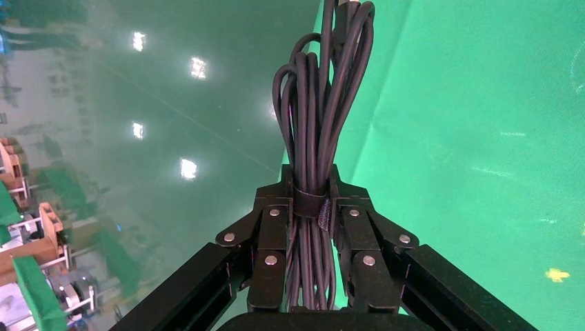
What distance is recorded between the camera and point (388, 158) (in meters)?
0.36

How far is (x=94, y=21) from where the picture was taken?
714mm

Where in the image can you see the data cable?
(318, 124)

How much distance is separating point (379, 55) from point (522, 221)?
0.23 meters

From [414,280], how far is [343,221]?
0.106ft

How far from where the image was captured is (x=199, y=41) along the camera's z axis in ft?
1.67

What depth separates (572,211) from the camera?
27.2 cm

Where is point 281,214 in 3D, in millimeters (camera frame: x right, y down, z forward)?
(-5, 18, 123)

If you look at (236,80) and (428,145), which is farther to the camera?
(236,80)

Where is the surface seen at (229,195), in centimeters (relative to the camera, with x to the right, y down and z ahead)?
(-12.2, 5.0, 57.5)

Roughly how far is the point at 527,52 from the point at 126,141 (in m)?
0.83

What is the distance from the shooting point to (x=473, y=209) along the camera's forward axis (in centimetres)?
32.1

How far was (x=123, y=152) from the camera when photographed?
81.0cm

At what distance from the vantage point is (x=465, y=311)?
0.265 feet

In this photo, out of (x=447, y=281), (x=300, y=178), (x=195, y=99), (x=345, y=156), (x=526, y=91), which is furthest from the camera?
(x=195, y=99)

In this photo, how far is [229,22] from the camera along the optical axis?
45.7 centimetres

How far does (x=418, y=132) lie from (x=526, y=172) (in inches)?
4.18

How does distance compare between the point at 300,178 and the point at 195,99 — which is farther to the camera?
the point at 195,99
